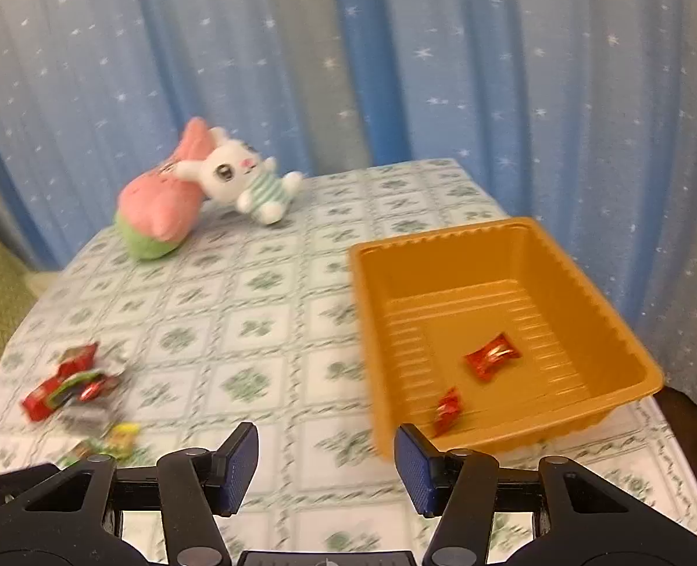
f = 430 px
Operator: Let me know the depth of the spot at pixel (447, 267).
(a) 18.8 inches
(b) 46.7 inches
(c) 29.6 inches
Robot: a
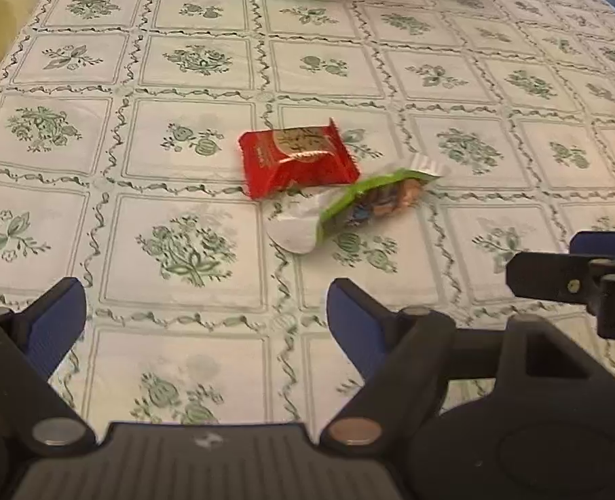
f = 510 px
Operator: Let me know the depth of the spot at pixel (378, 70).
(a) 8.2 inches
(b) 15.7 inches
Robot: b
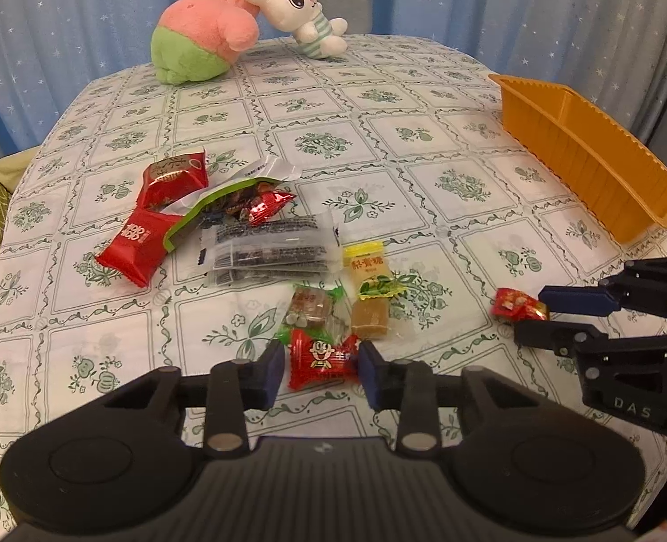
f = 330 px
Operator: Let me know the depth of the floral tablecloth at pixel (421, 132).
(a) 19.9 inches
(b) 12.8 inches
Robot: b
